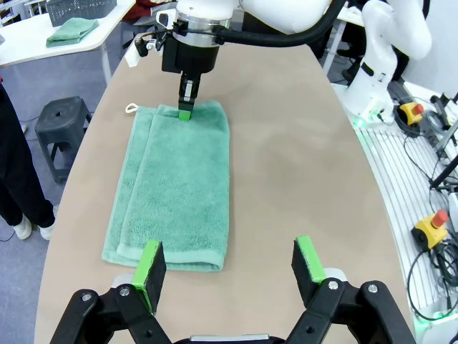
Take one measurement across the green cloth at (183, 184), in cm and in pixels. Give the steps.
Physical size ≈ 18.9 cm
Edge pixels: (119, 179), (228, 188)
Apparent size = √((228 − 119)² + (188 − 179)²) = 109 px
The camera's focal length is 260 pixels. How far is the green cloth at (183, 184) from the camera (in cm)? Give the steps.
Distance from the camera = focal length × physical size ÷ apparent size = 260 × 18.9 ÷ 109 = 45.1 cm
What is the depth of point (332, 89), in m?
0.662
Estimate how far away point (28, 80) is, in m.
2.009
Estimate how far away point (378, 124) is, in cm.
79.3
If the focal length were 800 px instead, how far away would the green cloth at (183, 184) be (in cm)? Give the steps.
Distance from the camera = focal length × physical size ÷ apparent size = 800 × 18.9 ÷ 109 = 138.7 cm
